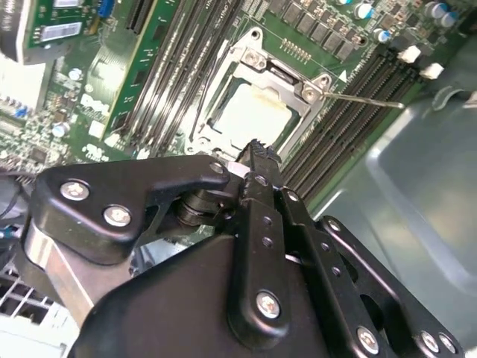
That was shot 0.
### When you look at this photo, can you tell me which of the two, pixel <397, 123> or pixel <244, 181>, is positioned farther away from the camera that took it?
Pixel <397, 123>

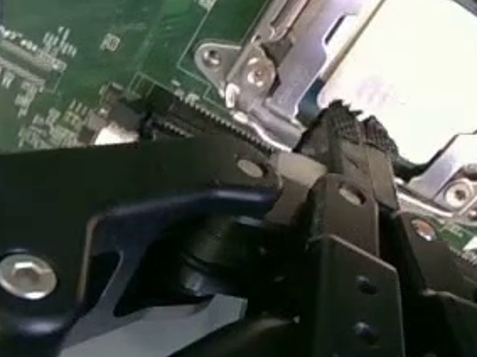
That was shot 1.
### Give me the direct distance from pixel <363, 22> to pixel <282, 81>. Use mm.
27 millimeters

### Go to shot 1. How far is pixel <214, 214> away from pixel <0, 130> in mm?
125 millimeters

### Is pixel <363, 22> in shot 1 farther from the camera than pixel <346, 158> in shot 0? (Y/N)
N

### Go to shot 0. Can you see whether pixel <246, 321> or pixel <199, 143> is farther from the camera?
Pixel <199, 143>

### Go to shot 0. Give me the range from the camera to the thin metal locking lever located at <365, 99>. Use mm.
205 millimeters

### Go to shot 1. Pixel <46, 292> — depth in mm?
71 millimeters

